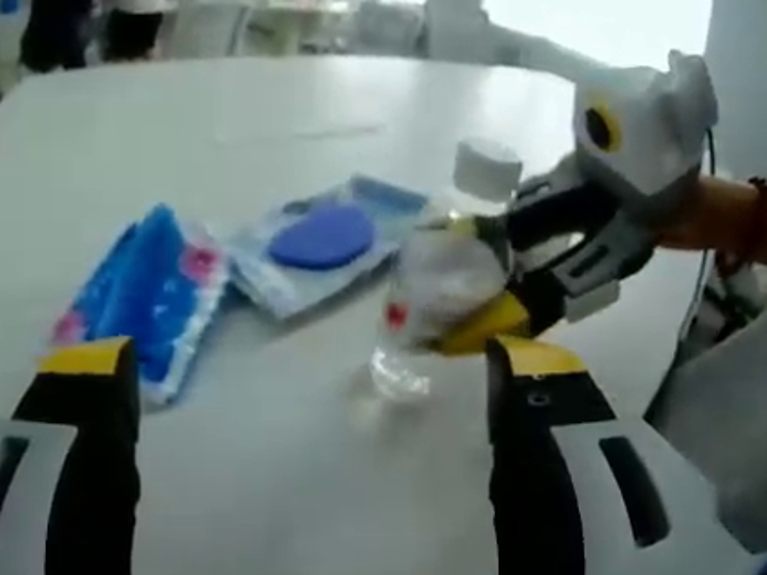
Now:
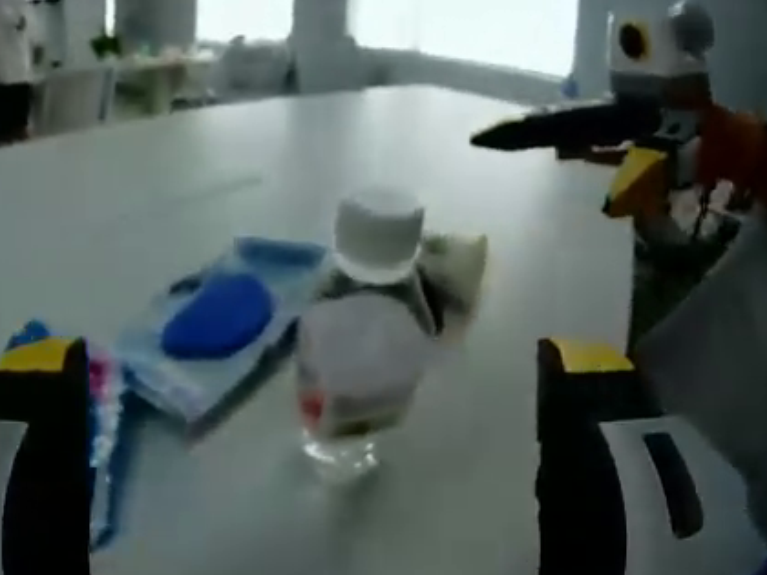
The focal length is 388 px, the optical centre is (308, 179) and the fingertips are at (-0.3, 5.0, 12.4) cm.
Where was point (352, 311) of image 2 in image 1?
[449, 246]
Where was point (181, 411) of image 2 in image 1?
[274, 308]
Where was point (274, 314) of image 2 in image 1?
[373, 246]
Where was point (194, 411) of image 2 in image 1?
[285, 310]
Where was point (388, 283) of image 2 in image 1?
[484, 219]
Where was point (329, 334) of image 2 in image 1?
[424, 263]
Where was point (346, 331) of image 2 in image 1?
[439, 262]
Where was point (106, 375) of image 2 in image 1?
[215, 264]
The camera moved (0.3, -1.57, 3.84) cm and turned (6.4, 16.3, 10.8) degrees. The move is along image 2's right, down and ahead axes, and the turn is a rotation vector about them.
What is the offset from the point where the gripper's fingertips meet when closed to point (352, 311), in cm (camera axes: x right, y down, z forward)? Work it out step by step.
In image 1: (449, 246)
Lens distortion: too large to triangulate
Depth by eye ≈ 14.8 cm
Right of the camera ≈ 1.8 cm
Down from the camera ≈ 5.3 cm
From the fingertips = (right, down, depth) - fingertips = (1.8, 5.3, 14.8) - (-0.3, 5.0, 12.4) = (2.1, 0.3, 2.4) cm
Between the fingers? no
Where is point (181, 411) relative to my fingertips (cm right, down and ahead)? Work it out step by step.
In image 1: (274, 308)
Lens distortion: too large to triangulate
Depth by eye ≈ 20.2 cm
Right of the camera ≈ -8.0 cm
Down from the camera ≈ 14.5 cm
From the fingertips = (right, down, depth) - fingertips = (-8.0, 14.5, 20.2) - (-0.3, 5.0, 12.4) = (-7.7, 9.5, 7.8) cm
Between the fingers? no
